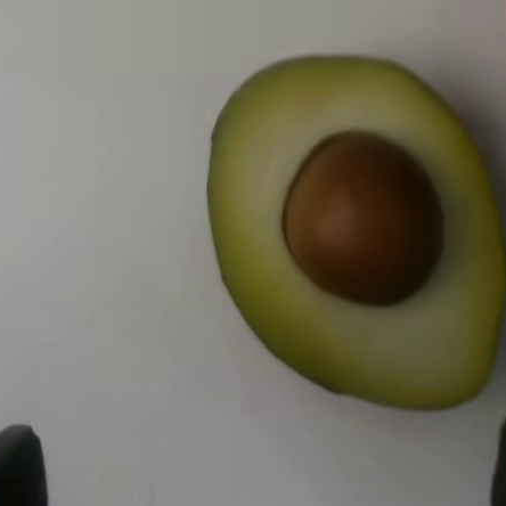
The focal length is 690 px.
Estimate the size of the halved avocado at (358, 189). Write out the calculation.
Real size ~ 8.3 cm
Edge pixels: (358, 57), (358, 396)
Size in the image = 396 - 57 = 339 px
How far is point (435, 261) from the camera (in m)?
0.163
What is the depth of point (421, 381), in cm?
17.2
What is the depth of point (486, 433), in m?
0.209
